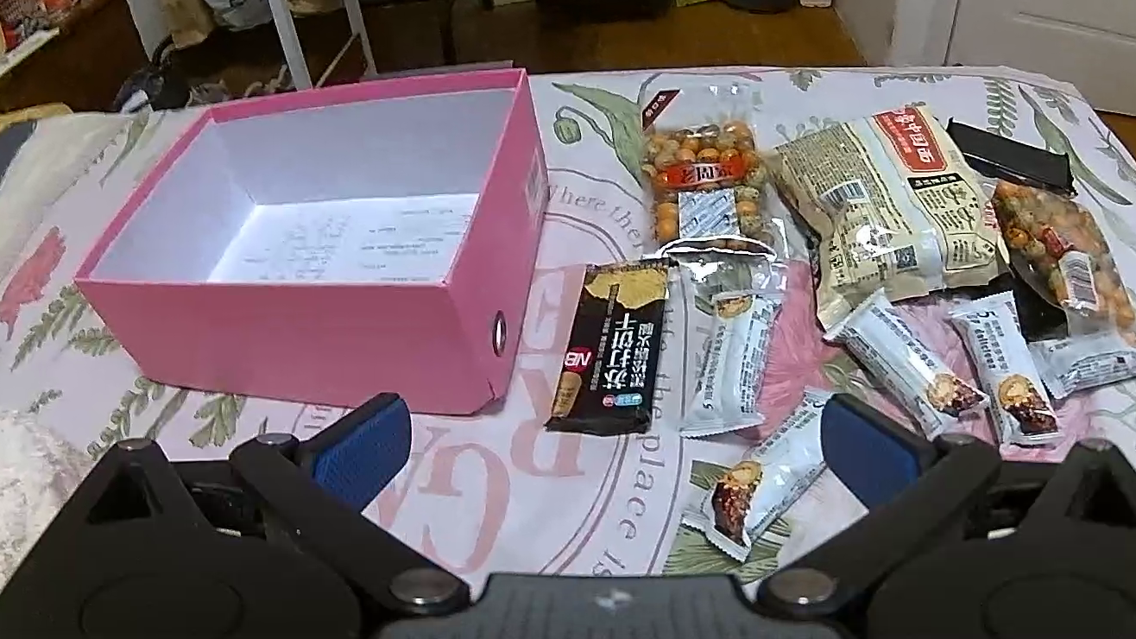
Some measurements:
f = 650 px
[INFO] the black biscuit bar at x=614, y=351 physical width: 5.5 cm
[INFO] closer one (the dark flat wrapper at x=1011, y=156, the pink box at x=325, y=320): the pink box
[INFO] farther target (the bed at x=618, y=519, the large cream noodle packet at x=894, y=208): the large cream noodle packet
